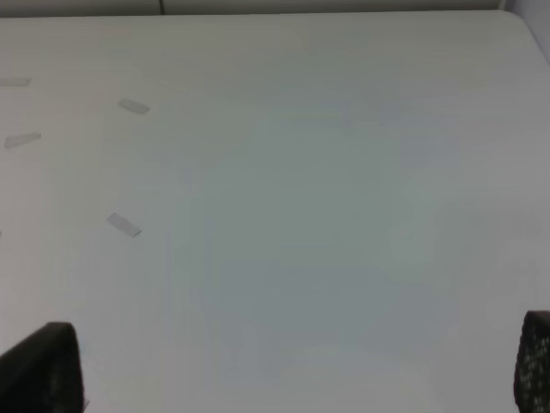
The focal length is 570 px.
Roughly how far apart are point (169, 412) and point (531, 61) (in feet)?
1.706

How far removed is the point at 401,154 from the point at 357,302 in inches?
6.62

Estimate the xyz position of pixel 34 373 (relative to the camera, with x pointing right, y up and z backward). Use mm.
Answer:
(-43, -30, -103)

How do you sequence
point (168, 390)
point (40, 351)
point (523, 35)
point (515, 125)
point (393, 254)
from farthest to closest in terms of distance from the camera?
point (523, 35) → point (515, 125) → point (393, 254) → point (168, 390) → point (40, 351)

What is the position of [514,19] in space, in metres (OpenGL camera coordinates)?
(0.284, 0.222, -0.679)

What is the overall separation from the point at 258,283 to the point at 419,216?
0.150 metres

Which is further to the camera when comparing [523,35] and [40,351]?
[523,35]

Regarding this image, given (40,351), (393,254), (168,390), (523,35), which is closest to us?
(40,351)

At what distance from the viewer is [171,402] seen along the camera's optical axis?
0.375m

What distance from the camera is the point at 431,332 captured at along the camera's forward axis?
0.408 metres

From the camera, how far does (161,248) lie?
0.456m

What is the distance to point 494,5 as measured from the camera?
0.722 meters

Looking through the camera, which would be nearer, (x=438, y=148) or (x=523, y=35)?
(x=438, y=148)

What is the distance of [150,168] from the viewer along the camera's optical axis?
0.513 m

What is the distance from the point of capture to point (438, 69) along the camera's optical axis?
2.007 ft

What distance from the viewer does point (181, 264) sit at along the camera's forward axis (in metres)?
0.446

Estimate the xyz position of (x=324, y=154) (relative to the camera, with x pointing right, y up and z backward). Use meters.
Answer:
(0.046, 0.048, -0.526)

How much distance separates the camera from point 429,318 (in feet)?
1.364

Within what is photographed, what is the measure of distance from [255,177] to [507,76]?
0.993 feet

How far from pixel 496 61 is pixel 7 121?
50.7 centimetres

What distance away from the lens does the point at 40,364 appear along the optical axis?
0.342 feet

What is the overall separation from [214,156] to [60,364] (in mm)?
419

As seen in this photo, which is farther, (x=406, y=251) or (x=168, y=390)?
(x=406, y=251)
